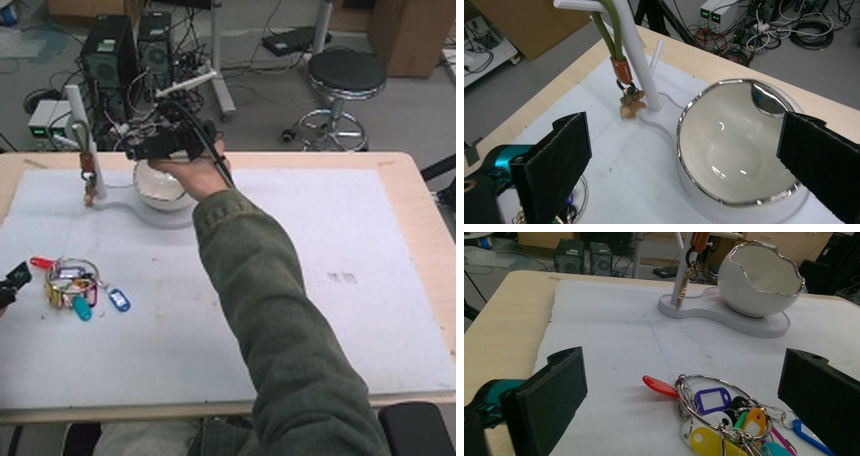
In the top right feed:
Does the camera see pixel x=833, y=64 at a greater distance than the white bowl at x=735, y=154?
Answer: Yep
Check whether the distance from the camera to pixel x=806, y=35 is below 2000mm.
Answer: Yep
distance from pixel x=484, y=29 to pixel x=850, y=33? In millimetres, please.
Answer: About 2497mm.
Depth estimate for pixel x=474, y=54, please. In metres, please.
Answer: That's 1.59m.
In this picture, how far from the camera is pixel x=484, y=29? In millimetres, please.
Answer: Pixel x=484, y=29 sits about 1571mm away.
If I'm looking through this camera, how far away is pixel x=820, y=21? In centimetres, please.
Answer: Pixel x=820, y=21 sits about 121cm away.
